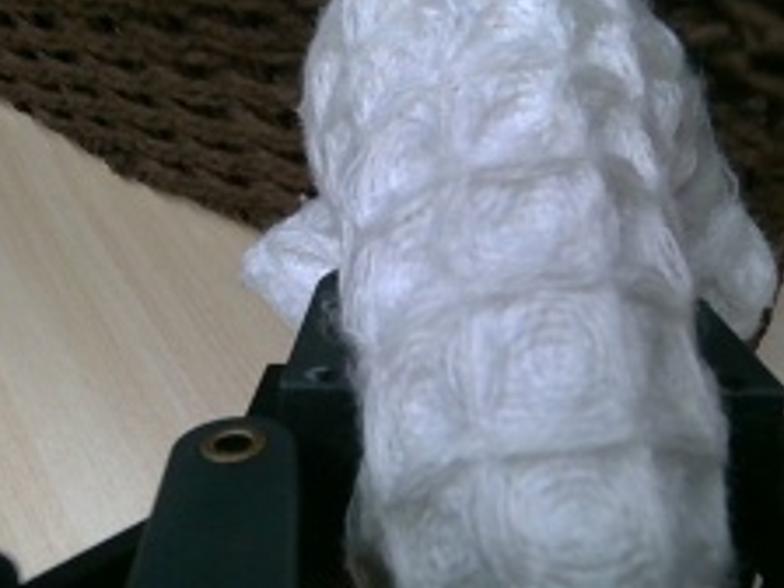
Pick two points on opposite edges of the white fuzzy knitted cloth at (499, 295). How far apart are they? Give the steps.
Physical size ≈ 6.9 cm
Edge pixels: (264, 295), (771, 295)
Size in the image = 771 - 264 = 507 px
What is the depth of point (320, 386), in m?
0.076
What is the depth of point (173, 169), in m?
0.213
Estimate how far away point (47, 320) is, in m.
0.213
